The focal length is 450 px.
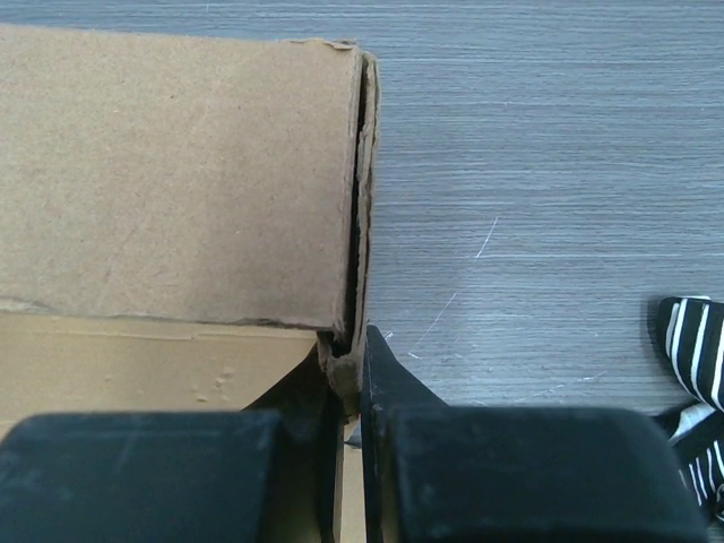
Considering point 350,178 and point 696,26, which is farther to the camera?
point 696,26

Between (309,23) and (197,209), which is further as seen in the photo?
(309,23)

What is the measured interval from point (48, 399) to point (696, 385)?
34.5cm

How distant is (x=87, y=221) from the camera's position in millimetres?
71

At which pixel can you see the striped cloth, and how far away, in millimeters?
[690, 352], 235 millimeters

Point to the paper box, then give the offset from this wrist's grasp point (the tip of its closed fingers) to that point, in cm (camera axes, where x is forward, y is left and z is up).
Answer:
[171,170], offset (-7.6, 2.8, 3.5)

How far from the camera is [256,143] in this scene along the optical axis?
0.244ft

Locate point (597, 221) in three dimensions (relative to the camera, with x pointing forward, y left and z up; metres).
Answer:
(0.266, -0.146, 0.033)

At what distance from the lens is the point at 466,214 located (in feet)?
0.865

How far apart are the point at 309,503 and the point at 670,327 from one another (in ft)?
0.835

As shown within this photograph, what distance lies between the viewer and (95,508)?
1.19 inches

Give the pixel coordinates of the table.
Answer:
(543, 170)

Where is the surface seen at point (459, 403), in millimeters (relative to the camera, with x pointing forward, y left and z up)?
(245, -57, -70)

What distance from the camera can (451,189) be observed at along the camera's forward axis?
10.47 inches

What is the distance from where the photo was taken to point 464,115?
274 mm

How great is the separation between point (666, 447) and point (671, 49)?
352mm

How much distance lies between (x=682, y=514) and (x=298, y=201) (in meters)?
0.060

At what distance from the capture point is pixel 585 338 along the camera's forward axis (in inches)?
9.97

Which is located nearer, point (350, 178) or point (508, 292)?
point (350, 178)

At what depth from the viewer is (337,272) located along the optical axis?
7.0 centimetres
